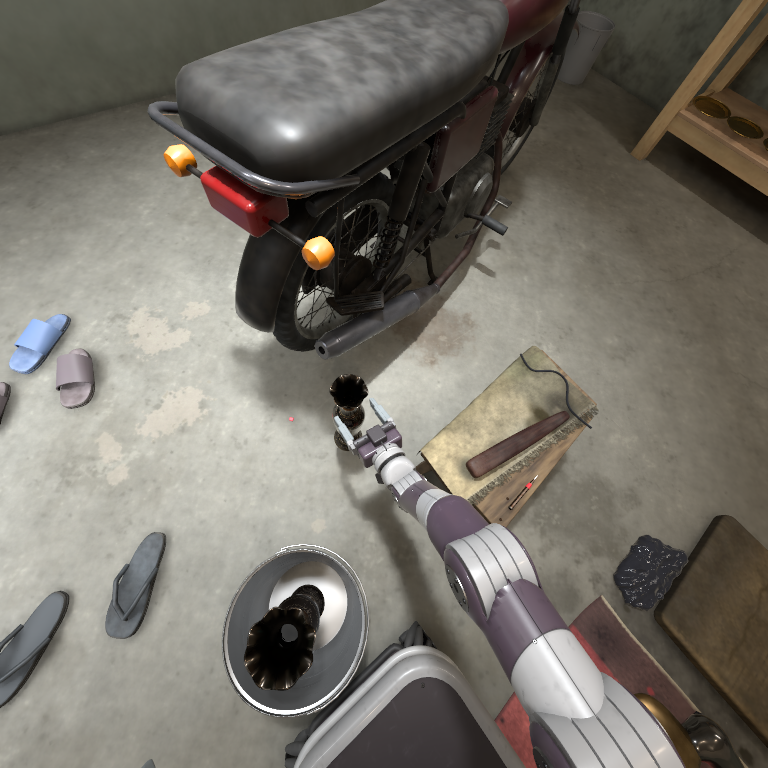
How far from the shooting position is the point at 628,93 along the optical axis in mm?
2251

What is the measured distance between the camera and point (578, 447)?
117.7 cm

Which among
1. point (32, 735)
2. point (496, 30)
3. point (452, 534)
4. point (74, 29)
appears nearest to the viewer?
point (452, 534)

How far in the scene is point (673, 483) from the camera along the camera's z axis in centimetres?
115.7

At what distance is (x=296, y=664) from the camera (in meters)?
0.55

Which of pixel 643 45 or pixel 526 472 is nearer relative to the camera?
pixel 526 472

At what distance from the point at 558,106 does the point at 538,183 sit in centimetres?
79.4

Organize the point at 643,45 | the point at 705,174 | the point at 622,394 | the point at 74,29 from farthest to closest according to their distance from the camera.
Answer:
the point at 643,45, the point at 705,174, the point at 74,29, the point at 622,394

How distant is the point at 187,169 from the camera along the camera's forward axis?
0.62m

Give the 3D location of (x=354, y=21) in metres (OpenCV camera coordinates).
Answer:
(-0.055, -0.671, 0.634)

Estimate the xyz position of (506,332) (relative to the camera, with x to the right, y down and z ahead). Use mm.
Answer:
(482, -203, 1349)

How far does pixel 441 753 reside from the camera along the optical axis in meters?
0.63

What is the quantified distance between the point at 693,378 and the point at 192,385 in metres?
1.86

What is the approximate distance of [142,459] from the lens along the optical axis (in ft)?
3.36

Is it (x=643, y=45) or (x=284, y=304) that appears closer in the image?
(x=284, y=304)

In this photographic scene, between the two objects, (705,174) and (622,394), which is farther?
(705,174)

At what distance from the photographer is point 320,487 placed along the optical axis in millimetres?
1040

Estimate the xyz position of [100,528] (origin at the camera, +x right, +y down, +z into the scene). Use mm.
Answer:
(-777, 396, 939)

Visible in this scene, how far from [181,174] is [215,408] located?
692mm

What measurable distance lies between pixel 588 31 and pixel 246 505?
304.5 cm

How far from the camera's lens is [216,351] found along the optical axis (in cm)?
119.2

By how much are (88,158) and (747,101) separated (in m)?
3.31

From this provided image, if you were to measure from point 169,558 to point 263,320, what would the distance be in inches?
27.75
